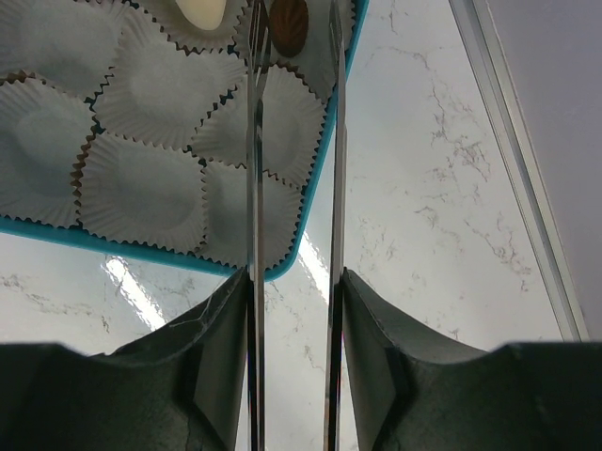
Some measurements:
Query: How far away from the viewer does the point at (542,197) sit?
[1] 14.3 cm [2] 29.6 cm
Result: 2
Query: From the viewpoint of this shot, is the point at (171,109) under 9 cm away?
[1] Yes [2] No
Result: 2
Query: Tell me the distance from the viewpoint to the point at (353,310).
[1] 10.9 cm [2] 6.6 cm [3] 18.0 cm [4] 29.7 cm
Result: 1
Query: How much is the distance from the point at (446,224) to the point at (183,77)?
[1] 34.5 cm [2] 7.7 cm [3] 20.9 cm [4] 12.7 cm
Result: 3
